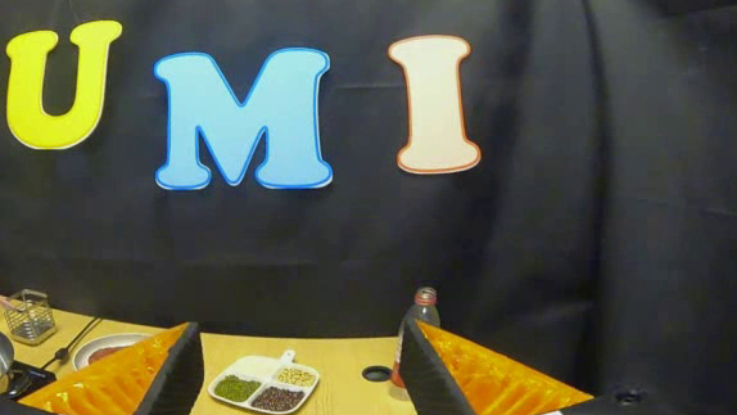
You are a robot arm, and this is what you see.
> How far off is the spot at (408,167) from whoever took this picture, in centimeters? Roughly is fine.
I'd estimate 80 cm.
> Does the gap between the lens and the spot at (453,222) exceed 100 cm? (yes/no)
no
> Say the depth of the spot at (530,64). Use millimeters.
That's 772 mm.
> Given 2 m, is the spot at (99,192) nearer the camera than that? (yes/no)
yes
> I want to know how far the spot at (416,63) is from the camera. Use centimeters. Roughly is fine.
It's about 76 cm away.
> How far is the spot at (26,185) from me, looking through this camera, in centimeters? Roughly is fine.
Close to 70 cm.
